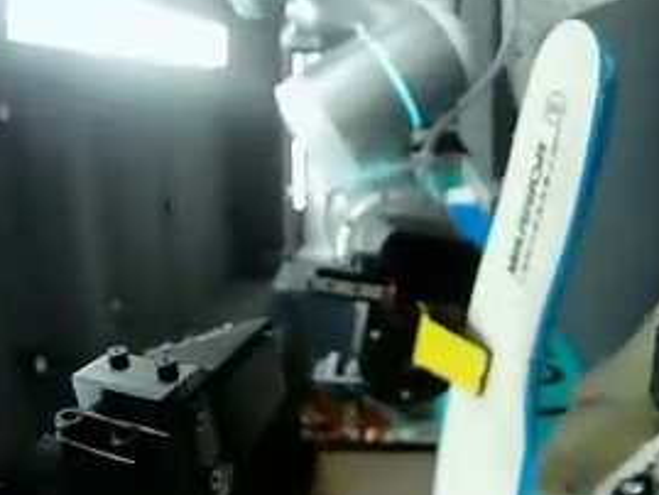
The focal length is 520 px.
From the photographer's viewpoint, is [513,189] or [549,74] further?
[513,189]

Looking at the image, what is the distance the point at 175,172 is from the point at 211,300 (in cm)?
141.3

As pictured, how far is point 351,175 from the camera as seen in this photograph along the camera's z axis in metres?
0.436

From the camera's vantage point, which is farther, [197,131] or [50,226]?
[197,131]

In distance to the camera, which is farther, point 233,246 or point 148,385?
point 233,246

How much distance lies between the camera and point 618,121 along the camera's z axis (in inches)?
16.48

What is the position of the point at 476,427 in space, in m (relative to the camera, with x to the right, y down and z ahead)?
(0.059, 0.080, 0.209)

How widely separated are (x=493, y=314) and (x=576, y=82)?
98 millimetres

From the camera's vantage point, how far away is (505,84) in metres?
1.238

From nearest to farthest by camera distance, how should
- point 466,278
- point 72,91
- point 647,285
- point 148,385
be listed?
point 148,385 → point 466,278 → point 647,285 → point 72,91

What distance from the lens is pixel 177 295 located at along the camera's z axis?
14.532ft

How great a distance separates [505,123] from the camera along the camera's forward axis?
4.187ft

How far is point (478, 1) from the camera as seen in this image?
1.471 m

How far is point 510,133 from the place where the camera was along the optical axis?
1.283 m

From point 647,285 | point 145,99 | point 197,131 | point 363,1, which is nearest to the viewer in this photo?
point 647,285

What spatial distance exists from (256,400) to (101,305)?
12.216 ft

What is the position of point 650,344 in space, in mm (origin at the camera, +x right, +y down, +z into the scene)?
(167, 59, 238)

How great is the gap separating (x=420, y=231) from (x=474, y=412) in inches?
4.93

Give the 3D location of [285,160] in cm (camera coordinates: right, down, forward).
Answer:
(-44.7, -84.2, 510.8)

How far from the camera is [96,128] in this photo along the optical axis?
313.4 centimetres

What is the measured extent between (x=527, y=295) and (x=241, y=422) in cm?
11.5

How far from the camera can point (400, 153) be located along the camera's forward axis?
17.24 inches

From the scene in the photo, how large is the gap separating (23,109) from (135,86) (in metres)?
1.092
